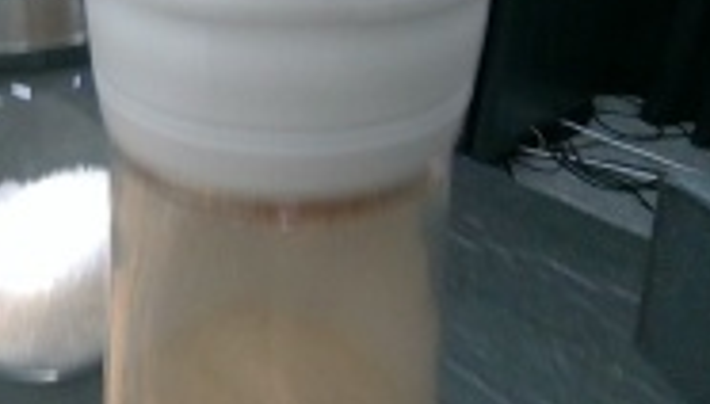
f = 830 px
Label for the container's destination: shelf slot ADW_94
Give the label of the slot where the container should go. The container should go in shelf slot ADW_94.
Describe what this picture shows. A blurry close-up shows a clear container with a white lid and tan contents, with a clear vessel of something white to its left and a dark grey streaked surface and tangled cables to its right.
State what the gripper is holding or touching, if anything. No gripper fingers are visible, so I can't tell whether it is holding or touching anything.
Depth reading at the white lid at column 292, row 28, in cm? Just the number. 9.9
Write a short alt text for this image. Blurry close-up of a white-lidded clear container in front of a dark grey surface.
